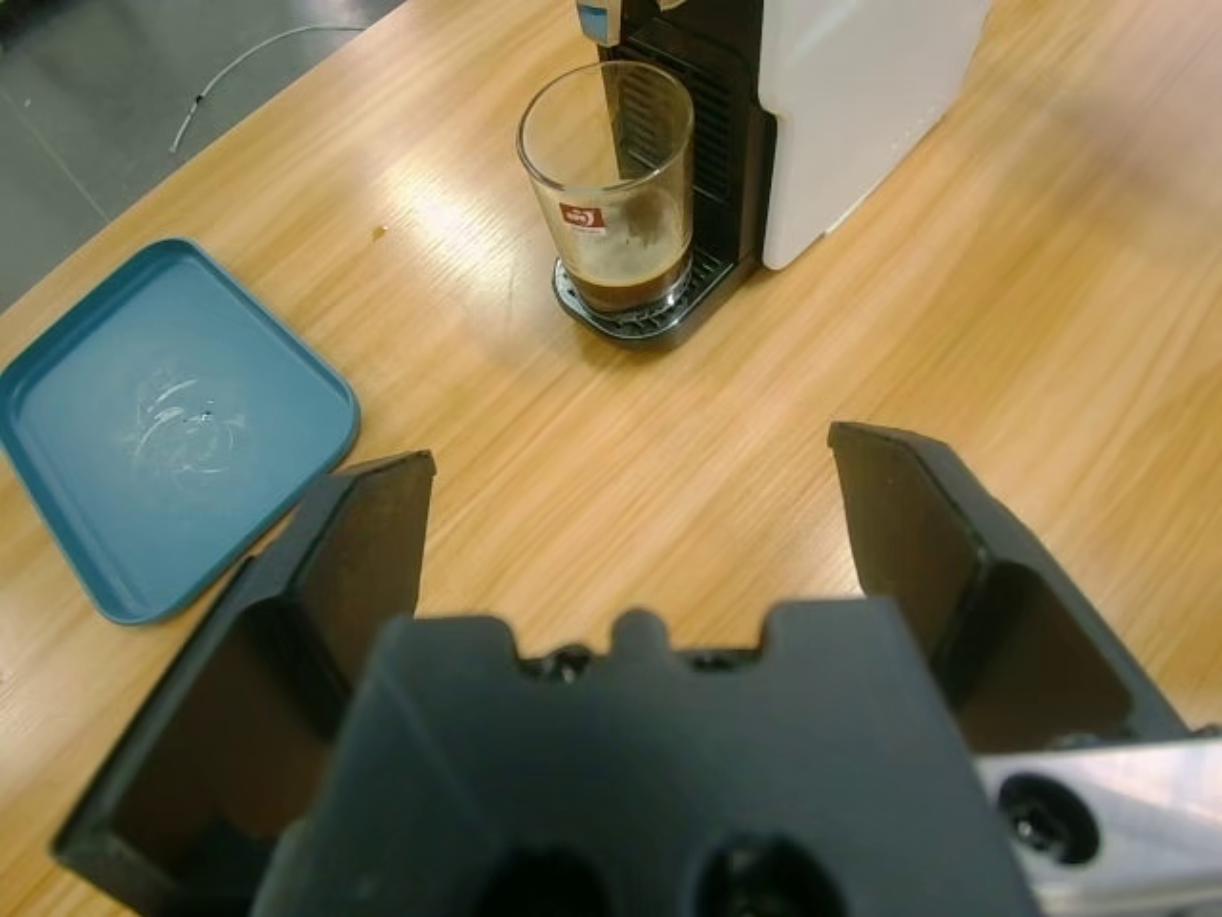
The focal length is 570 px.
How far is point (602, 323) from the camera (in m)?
0.293
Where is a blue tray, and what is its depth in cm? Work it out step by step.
Location: (167, 415)
Edge pixels: (51, 529), (272, 317)
Apparent size = √((272 - 51)² + (529 - 317)²) = 306 px
True size ≈ 17.1 cm
Distance = focal length · true size / apparent size = 570 · 17.1 / 306 = 31.9 cm
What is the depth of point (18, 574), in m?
0.311
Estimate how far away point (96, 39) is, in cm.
197.1
